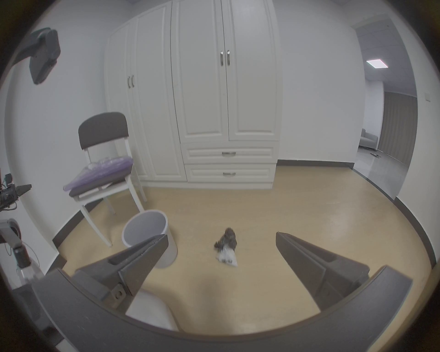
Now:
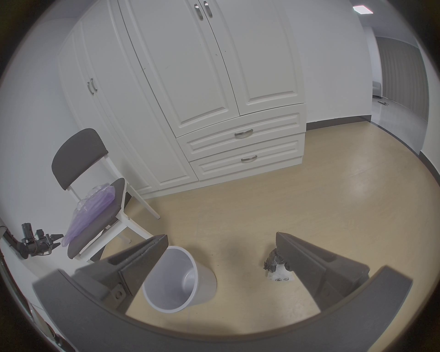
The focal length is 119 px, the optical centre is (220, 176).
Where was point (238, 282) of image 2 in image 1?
[193, 257]
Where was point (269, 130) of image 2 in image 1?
[248, 156]
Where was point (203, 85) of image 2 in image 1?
[209, 113]
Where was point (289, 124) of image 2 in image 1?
[264, 154]
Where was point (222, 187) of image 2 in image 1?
[204, 191]
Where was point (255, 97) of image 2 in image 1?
[242, 130]
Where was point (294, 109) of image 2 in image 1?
[269, 144]
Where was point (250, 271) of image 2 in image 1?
[205, 251]
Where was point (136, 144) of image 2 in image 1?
[149, 138]
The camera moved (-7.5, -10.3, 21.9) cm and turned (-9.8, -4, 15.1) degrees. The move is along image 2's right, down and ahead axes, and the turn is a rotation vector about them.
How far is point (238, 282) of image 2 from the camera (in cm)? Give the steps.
Match in image 1: (193, 257)
Lens distortion: too large to triangulate
Estimated depth ≈ 39.6 cm
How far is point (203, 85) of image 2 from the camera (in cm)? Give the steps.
Match in image 1: (209, 113)
Lens distortion: too large to triangulate
Estimated depth ≈ 50.3 cm
